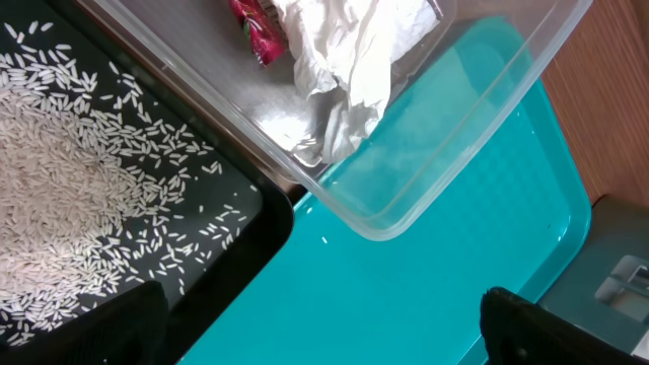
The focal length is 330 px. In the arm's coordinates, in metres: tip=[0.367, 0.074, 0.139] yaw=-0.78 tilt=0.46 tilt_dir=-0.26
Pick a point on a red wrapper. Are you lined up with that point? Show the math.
Red wrapper: at (267, 42)
Spot straight below the gripper: (237, 185)
Offset right in the image ≈ 0.009 m
Offset up in the image ≈ 0.085 m
Image right, in the arm's axes = (cos(yaw), sin(yaw)) = (cos(-0.78), sin(-0.78)) = (0.711, -0.703)
Image up, in the arm's axes = (-sin(yaw), cos(yaw)) = (0.703, 0.711)
Move = offset right · image right + offset up · image up = 0.009 · (0.711, -0.703) + 0.085 · (0.703, 0.711) = (0.066, 0.054) m
Goal = tip + move = (0.367, 0.074) + (0.066, 0.054) = (0.433, 0.128) m
Length of the move = √(0.066² + 0.054²) = 0.085 m
Lined up (within 0.02 m)? 0.085 ≥ 0.02, so no
